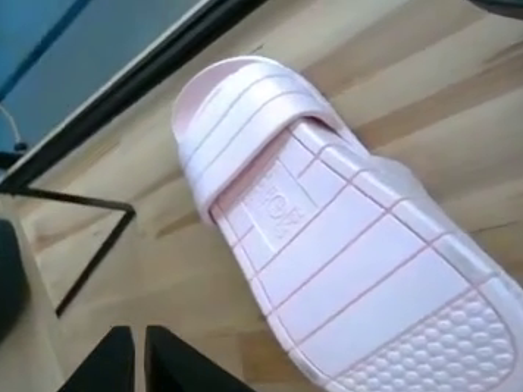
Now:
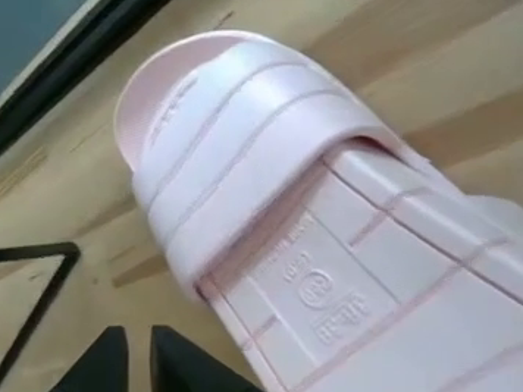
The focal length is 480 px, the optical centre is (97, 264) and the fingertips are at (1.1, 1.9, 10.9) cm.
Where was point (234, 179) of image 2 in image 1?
[237, 142]
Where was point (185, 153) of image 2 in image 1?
[212, 129]
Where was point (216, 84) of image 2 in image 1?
[234, 88]
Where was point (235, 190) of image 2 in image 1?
[237, 148]
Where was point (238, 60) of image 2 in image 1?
[249, 74]
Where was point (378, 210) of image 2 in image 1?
[313, 156]
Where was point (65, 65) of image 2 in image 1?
[141, 76]
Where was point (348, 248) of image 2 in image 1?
[296, 179]
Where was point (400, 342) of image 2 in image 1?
[316, 230]
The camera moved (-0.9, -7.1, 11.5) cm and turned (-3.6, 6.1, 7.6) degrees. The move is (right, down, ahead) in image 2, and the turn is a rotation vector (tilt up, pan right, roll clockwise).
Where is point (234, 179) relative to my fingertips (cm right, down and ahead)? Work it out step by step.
In image 1: (237, 142)
Lens distortion: small
With the camera's turn undone = (237, 142) rotated by (3.6, -6.1, -7.6) degrees = (166, 98)
Parallax in y = 98 - 179 = -81 px
Pixels from centre = 98 - 264 = -166 px
Depth = (focal length × move down - pixels from centre × move ahead) / parallax = (480 × (-7.1) - (-166) × 11.5) / (-81) = (-3408 - (-1909)) / (-81) = -1499 / (-81) = 18.5 cm
Right of the camera = (x - centre x) × depth / focal length = (234 - 97) × 18.5 / 480 = 5.3 cm
Down from the camera = (y - centre y) × depth / focal length = (179 - 264) × 18.5 / 480 = -3.3 cm
Offset = (right, down, depth) - fingertips = (5.3, -3.3, 18.5) - (1.1, 1.9, 10.9) = (4.2, -5.2, 7.6) cm
Between the fingers? no
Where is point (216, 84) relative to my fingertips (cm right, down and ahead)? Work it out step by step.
In image 1: (234, 88)
Lens distortion: small
With the camera's turn undone = (234, 88) rotated by (3.6, -6.1, -7.6) degrees = (157, 44)
Parallax in x = 157 - 216 = -59 px
Pixels from centre = 157 - 97 = 60 px
Depth = (focal length × move right - pixels from centre × move ahead) / parallax = (480 × (-0.9) - 60 × 11.5) / (-59) = (-432 - 690) / (-59) = -1122 / (-59) = 19.0 cm
Right of the camera = (x - centre x) × depth / focal length = (216 - 97) × 19.0 / 480 = 4.7 cm
Down from the camera = (y - centre y) × depth / focal length = (84 - 264) × 19.0 / 480 = -7.1 cm
Offset = (right, down, depth) - fingertips = (4.7, -7.1, 19.0) - (1.1, 1.9, 10.9) = (3.6, -9.0, 8.1) cm
Between the fingers? no
